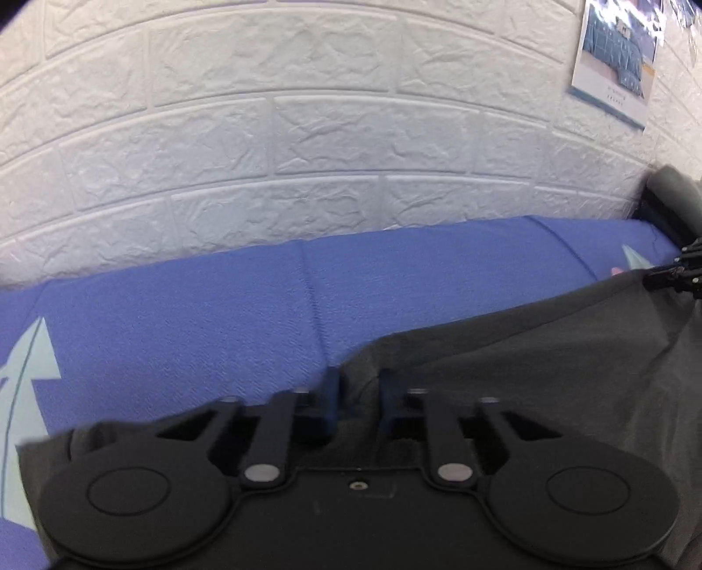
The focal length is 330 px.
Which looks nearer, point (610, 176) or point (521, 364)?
point (521, 364)

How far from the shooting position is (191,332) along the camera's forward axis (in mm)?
173

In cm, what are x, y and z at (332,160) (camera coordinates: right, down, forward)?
(-2.2, -11.4, 25.4)

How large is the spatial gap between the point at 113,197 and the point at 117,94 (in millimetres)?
89

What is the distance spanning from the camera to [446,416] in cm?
8.4

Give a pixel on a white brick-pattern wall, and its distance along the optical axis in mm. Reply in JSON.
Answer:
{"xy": [307, 131], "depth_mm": 230}

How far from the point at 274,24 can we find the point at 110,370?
24.8 centimetres

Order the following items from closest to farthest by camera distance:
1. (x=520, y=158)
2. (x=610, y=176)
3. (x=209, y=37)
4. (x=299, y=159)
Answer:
(x=209, y=37), (x=299, y=159), (x=520, y=158), (x=610, y=176)

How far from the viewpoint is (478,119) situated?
25.6cm

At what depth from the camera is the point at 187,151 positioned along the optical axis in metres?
0.21

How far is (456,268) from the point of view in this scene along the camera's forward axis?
0.767 ft

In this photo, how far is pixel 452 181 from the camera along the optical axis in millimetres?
299

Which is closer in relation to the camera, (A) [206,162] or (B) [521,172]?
(A) [206,162]

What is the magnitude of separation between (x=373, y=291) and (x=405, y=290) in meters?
0.02

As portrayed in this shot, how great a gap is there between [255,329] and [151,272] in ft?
0.35

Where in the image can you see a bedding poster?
[614, 57]

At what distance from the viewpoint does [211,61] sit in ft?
0.55

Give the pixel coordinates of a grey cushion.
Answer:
[675, 193]

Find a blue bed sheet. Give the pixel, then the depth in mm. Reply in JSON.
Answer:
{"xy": [219, 307], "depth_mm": 190}

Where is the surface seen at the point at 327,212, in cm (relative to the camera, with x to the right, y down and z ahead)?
(-2.8, -7.7, 28.8)

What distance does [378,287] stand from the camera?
0.693ft
